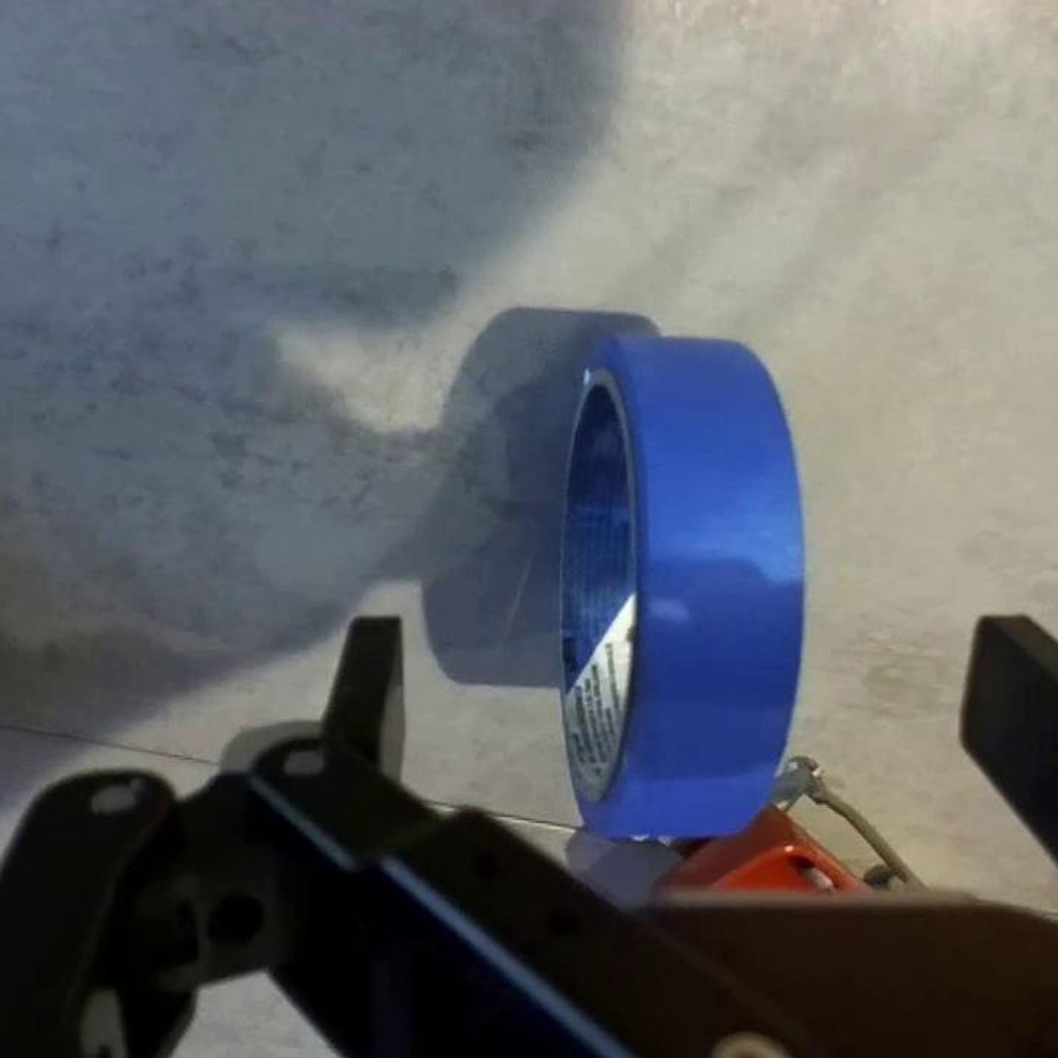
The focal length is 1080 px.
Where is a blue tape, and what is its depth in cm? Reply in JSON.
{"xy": [726, 589], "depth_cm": 15.8}
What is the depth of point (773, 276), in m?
0.229
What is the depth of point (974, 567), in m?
0.263
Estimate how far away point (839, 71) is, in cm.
21.0
